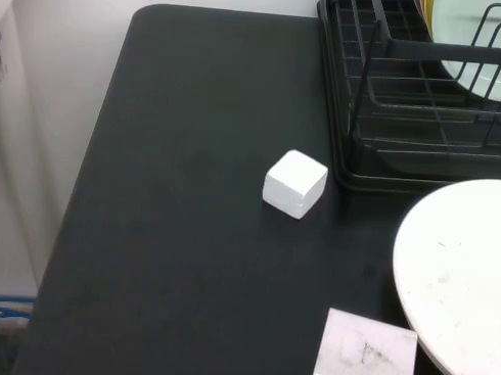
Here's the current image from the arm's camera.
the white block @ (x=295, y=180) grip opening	0.043 metres
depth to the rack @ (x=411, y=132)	0.540 metres
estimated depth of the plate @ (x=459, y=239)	0.452 metres
